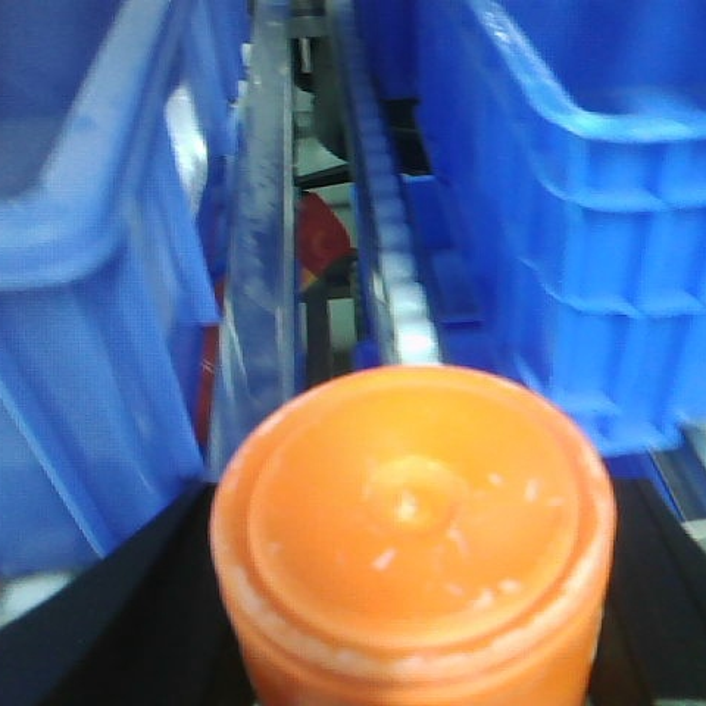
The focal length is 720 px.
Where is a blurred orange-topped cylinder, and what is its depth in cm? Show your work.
Location: (414, 515)
Opposite edges: (211, 536), (615, 536)
Apparent size = 615 - 211 = 404 px
Physical size: about 4.6 cm
Depth = focal length * physical size / apparent size = 720 * 4.6 / 404 = 8.2 cm
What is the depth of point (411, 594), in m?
0.075
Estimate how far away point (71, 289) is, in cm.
21.1
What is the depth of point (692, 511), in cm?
35.8
